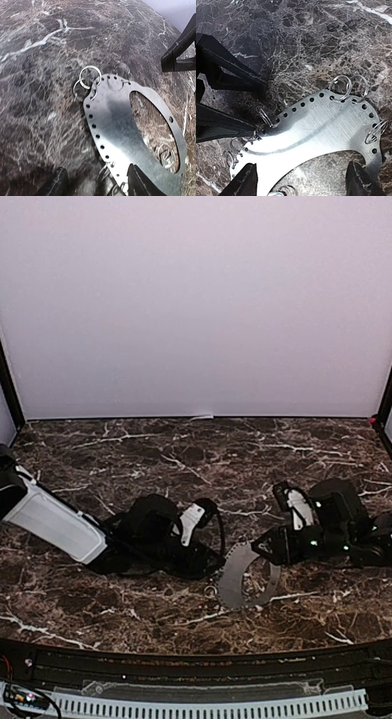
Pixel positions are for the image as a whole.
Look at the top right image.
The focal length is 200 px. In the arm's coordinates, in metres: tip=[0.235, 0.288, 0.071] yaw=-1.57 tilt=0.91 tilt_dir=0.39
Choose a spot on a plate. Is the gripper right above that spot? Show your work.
Plate: at (318, 127)
Spot straight below the gripper: (336, 163)
Offset right in the picture ≈ -0.014 m
Offset up in the picture ≈ 0.030 m
Picture right, in the arm's axes = (cos(yaw), sin(yaw)) = (cos(-1.57), sin(-1.57)) = (0.001, -1.000)
Picture up, in the arm's axes = (-sin(yaw), cos(yaw)) = (1.000, 0.001)
Move = offset right × picture right + offset up × picture up = -0.014 × (0.001, -1.000) + 0.030 × (1.000, 0.001) = (0.030, 0.014) m
Goal = tip + move = (0.235, 0.288) + (0.030, 0.014) = (0.265, 0.302) m
Distance to move = √(0.030² + 0.014²) = 0.033 m
Lined up (within 0.02 m)? 0.033 ≥ 0.02, so no
